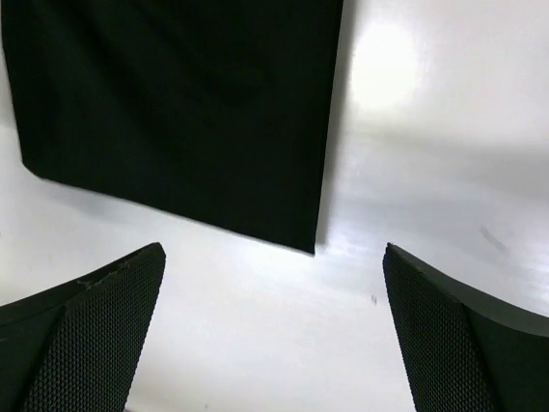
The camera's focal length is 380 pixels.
The segment joining the black t-shirt at [173, 100] and the spot at pixel [539, 184] has a length of 19.1 centimeters.
From the lens, the black t-shirt at [173, 100] is about 21.9 centimeters away.
Seen from the camera, of the spot at pixel [268, 157] and the spot at pixel [530, 45] the further one is the spot at pixel [268, 157].
Measured in 3D, the distance from the spot at pixel [123, 321] to the spot at pixel [268, 157] is 11.7 centimeters.
The camera's distance to the spot at pixel [143, 36] is greater than its distance to the spot at pixel [123, 321] by 9.8 centimeters.
From where the picture was taken, the spot at pixel [18, 94] is about 27.0 centimeters away.
